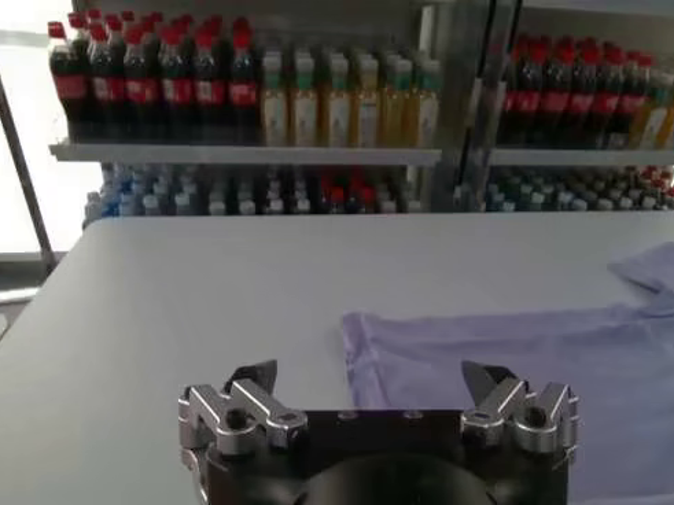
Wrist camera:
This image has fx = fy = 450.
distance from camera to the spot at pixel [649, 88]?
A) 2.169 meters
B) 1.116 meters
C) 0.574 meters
B)
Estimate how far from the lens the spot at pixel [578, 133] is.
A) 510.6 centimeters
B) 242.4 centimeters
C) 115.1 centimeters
C)
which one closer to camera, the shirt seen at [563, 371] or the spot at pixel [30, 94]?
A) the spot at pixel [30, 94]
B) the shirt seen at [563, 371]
B)
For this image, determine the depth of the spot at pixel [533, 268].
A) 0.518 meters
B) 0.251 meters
A)
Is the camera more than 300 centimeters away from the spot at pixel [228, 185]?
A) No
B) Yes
A)
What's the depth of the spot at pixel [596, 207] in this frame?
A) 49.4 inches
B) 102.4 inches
A)
